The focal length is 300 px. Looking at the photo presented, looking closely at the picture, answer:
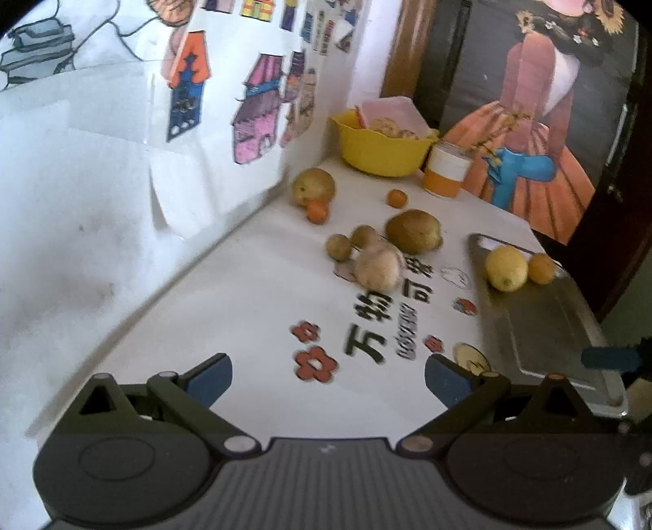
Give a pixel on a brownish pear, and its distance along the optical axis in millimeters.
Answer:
(413, 231), 321 millimeters

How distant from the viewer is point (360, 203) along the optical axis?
0.44 m

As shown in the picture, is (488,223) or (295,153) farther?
(488,223)

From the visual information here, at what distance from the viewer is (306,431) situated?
0.16 m

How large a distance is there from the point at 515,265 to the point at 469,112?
658 millimetres

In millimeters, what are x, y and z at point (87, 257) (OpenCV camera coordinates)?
(-140, -14, 134)

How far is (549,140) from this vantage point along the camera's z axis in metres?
0.66

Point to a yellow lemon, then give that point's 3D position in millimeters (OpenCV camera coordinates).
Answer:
[507, 267], at (206, -17, 303)

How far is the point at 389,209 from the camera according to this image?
44.3 cm

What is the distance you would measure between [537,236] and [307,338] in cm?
99.1

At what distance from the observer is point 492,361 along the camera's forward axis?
0.769ft

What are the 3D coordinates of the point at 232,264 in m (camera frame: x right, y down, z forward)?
(-0.087, -0.017, 0.267)

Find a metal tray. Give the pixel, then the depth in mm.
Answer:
(542, 325), 291 mm

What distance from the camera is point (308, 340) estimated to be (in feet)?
0.72

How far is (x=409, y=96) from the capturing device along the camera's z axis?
0.57 m

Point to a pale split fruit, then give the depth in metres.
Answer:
(378, 267), 0.261 metres

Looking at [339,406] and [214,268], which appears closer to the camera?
[339,406]

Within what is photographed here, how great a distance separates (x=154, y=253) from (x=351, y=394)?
0.17 m

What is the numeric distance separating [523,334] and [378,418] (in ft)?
0.67

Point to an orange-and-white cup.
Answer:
(446, 169)

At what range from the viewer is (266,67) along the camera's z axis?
0.22m

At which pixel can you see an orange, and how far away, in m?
[542, 267], 0.343 m

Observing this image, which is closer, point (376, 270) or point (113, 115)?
point (113, 115)
